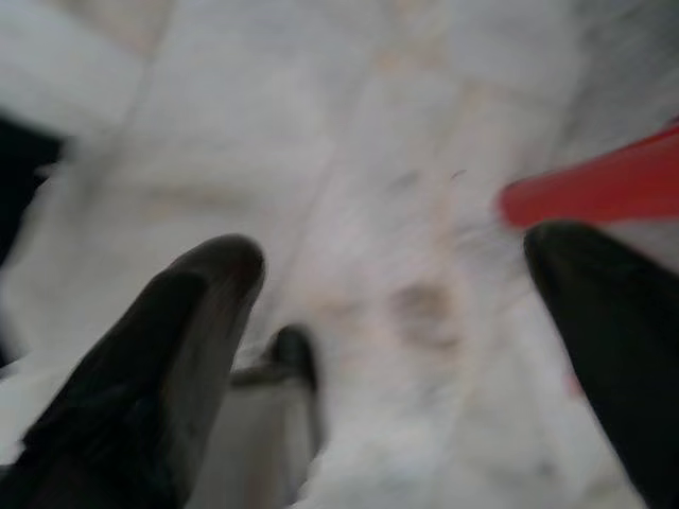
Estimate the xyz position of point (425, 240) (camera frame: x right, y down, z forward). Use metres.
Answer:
(0.126, -0.013, 0.642)

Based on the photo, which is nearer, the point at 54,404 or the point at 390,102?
the point at 54,404

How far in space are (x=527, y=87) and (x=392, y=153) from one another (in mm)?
303

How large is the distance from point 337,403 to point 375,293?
17.5 centimetres

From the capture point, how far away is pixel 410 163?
644mm

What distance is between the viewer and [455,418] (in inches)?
25.02

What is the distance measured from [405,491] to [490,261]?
37.1 centimetres

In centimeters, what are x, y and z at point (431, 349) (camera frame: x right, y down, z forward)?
(13.4, 15.2, 63.9)

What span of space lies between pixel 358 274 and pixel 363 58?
331 mm

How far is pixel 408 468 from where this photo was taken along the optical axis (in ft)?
2.089

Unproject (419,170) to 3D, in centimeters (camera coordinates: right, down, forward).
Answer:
(11.7, -11.9, 64.4)

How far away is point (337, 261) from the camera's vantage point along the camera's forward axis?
64.1 centimetres

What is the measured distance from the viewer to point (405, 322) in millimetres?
640

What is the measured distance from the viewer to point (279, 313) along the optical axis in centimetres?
64.0

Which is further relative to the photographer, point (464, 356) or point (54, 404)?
point (464, 356)

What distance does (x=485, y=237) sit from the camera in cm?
64.3

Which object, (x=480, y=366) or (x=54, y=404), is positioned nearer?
(x=54, y=404)

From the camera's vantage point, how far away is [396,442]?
2.090ft

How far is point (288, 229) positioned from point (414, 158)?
21.9 cm

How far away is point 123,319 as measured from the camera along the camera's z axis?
0.221 ft

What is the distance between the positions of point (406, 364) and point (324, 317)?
0.469ft
